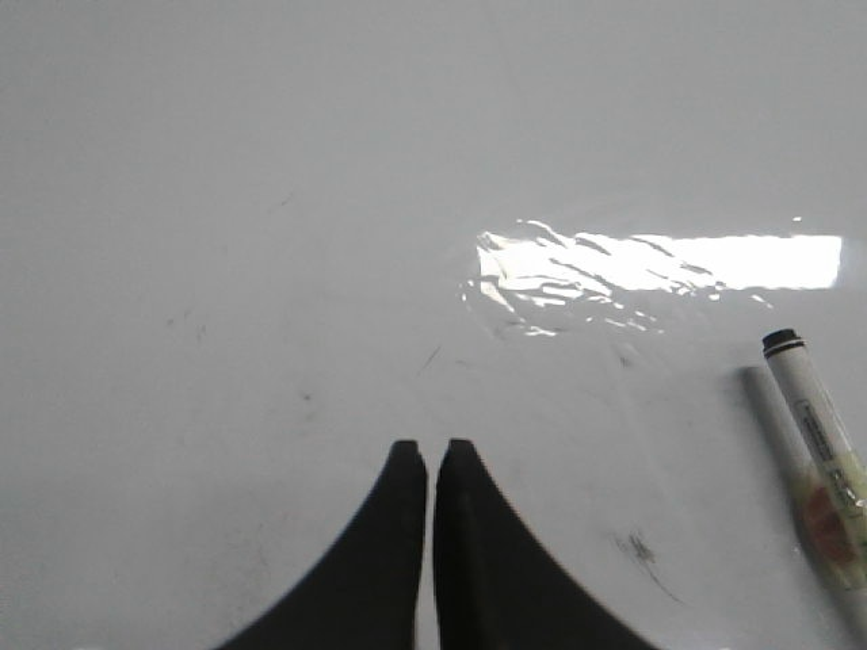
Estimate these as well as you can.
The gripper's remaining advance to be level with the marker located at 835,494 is 11.2 cm.
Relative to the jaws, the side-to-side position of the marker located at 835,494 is 15.3 cm right.
